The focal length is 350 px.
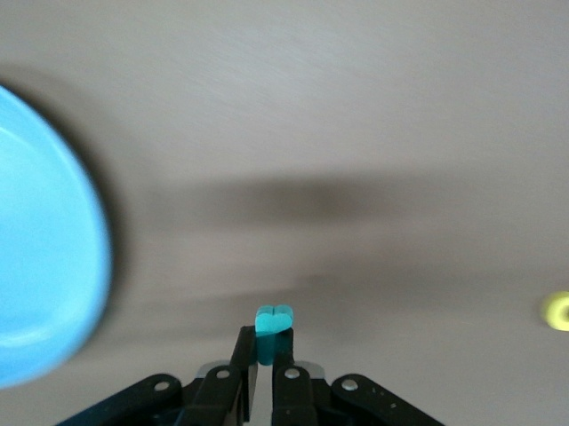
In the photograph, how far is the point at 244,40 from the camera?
0.617ft

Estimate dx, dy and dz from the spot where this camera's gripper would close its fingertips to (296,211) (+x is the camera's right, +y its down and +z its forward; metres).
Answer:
(0.016, -0.065, 0.047)

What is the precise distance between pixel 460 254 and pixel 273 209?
12.0 centimetres

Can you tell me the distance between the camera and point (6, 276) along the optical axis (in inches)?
8.60

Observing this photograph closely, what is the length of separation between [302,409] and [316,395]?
0.071 feet

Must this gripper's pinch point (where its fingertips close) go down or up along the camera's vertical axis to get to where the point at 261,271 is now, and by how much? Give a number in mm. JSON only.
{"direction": "up", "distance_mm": 27}

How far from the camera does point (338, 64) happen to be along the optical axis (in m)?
0.19

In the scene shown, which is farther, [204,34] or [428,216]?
[428,216]

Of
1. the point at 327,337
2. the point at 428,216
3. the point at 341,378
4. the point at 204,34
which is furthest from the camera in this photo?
the point at 327,337

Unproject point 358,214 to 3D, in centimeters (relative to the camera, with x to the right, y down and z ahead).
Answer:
(4.4, -0.2, 21.1)

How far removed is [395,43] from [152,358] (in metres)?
0.25

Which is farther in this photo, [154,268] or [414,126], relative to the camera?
[154,268]

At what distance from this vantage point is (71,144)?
20.3cm

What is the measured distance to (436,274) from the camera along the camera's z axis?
0.22m

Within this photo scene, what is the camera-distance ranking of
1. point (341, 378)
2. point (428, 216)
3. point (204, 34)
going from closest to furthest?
1. point (341, 378)
2. point (204, 34)
3. point (428, 216)

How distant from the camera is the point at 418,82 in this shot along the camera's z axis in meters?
0.19

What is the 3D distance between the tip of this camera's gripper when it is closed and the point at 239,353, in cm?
3.2

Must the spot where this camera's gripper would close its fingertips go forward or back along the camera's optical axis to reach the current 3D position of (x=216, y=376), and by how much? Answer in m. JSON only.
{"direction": "back", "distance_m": 0.048}

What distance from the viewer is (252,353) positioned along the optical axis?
13.9 centimetres

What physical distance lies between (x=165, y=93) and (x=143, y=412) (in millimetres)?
162

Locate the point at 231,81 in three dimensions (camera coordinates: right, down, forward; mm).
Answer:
(-31, -77, 194)

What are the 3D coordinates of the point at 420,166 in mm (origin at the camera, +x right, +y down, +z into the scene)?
(79, -30, 203)

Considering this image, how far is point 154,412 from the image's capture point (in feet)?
0.33

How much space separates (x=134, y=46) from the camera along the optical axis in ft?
0.62

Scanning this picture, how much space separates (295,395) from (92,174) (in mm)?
179

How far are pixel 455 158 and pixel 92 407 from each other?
207 mm

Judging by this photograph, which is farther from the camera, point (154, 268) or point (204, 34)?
point (154, 268)
